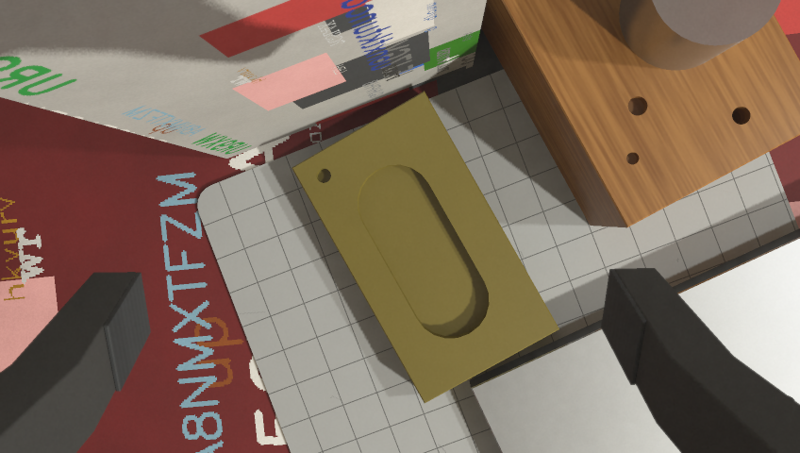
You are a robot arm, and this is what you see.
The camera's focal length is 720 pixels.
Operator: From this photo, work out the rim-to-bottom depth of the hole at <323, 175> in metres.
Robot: 0.004
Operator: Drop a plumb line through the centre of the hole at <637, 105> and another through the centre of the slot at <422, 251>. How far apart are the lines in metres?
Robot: 0.091
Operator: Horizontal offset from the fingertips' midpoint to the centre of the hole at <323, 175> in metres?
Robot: 0.049
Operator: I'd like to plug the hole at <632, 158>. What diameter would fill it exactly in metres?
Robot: 0.004
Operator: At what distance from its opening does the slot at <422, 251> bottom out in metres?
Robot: 0.006
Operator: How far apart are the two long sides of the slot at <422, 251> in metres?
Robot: 0.032
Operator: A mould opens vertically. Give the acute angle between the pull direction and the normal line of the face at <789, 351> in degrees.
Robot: 0
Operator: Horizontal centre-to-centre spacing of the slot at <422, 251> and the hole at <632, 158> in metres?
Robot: 0.080
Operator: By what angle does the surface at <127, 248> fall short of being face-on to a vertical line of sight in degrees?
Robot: 0
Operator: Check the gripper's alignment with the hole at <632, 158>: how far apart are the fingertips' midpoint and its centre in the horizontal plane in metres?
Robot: 0.084
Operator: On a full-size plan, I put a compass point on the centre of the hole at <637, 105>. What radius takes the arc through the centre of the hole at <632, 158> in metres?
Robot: 0.018
